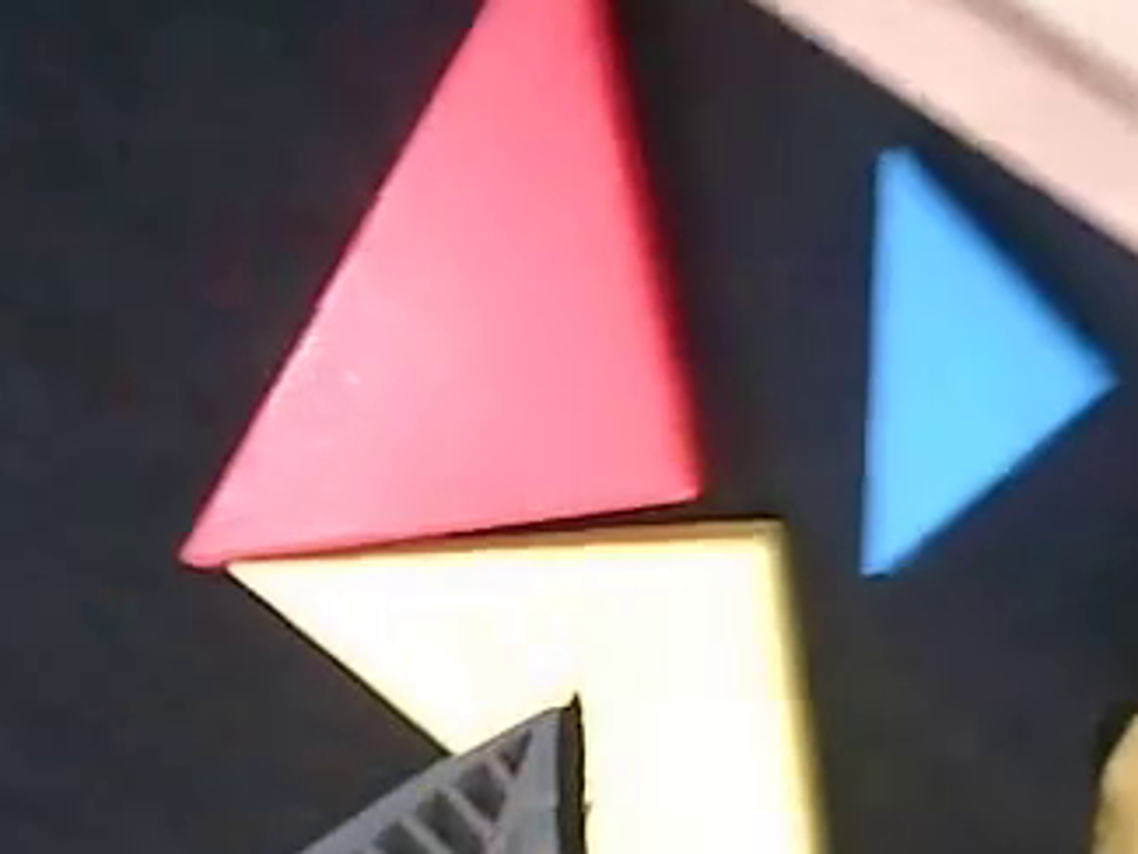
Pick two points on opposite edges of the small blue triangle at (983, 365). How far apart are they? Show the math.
Real span ~ 2.6 cm
Endpoints: (869, 361), (1111, 371)
Apparent span = sqrt((1111 - 869)**2 + (371 - 361)**2) = 242 px
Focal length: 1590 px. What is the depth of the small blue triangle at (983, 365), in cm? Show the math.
Distance from the camera = focal length * real span / apparent span = 1590 * 2.6 / 242 = 17.1 cm
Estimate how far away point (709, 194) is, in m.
0.18
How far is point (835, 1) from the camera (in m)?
0.16
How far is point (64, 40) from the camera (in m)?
0.19
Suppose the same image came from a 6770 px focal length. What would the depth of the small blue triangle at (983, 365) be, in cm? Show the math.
Distance from the camera = focal length * real span / apparent span = 6770 * 2.6 / 242 = 72.7 cm
